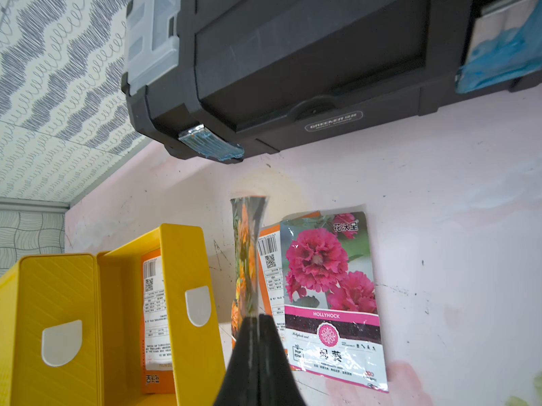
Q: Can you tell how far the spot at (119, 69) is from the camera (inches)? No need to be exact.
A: 15 inches
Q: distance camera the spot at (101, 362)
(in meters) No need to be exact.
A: 0.26 meters
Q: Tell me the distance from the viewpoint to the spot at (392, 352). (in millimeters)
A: 249 millimeters
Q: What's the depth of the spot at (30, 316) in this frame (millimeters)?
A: 223 millimeters
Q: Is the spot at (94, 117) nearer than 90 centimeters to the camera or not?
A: Yes
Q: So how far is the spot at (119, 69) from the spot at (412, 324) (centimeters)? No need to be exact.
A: 56 centimeters
